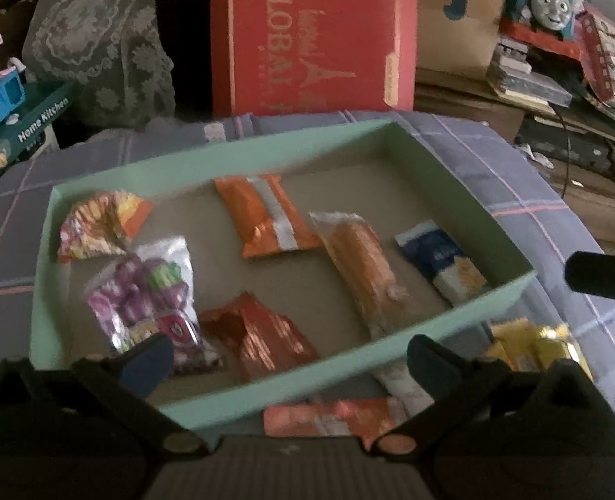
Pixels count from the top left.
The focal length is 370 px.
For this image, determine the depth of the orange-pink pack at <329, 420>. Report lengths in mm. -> approx. 224 mm
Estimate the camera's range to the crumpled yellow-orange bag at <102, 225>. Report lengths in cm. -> approx. 28.2 cm
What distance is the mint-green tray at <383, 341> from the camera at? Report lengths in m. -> approx. 0.214 m
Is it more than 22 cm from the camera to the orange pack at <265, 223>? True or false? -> true
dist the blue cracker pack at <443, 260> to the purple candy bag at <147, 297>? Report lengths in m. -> approx. 0.244 m
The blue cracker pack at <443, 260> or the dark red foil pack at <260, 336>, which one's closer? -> the dark red foil pack
